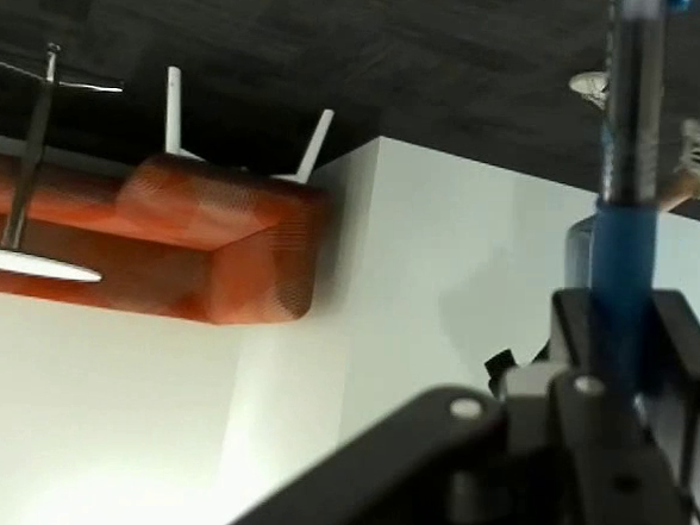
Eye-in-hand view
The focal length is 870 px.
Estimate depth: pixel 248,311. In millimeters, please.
4397

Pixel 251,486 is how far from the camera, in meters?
4.502

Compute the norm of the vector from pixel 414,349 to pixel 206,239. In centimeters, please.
118.9

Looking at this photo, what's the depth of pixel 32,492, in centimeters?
473.0

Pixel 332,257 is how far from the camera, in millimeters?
4090

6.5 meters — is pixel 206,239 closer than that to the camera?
yes

